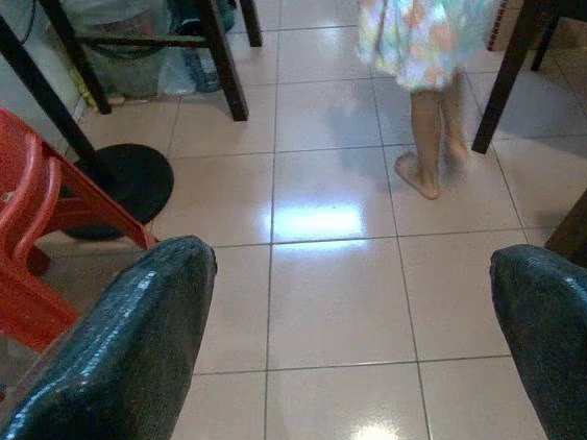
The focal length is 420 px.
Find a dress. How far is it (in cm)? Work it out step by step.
Pixel: (418, 41)
Opposite edges: (359, 45), (480, 45)
Size in the image = 480 - 359 = 121 px
Actual size ≈ 19.8 cm
Distance from the camera = focal length × actual size / size in the image = 420 × 19.8 / 121 = 68.7 cm
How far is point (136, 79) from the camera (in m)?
1.101
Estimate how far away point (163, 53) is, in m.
1.066
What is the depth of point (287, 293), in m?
0.850
